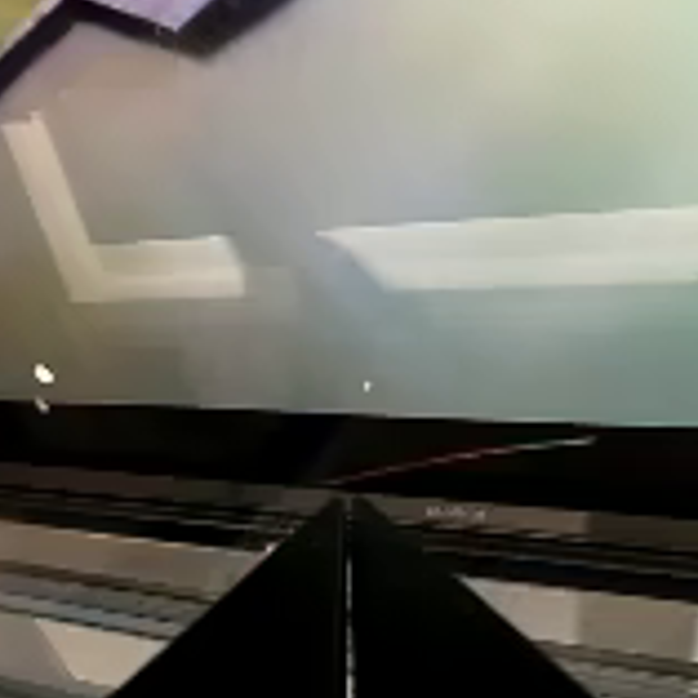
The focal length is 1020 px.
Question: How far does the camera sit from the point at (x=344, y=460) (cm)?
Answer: about 34.8cm

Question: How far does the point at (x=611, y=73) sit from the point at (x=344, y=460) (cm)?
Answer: about 15.7cm

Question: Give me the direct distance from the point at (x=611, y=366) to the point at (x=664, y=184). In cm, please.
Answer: about 5.5cm

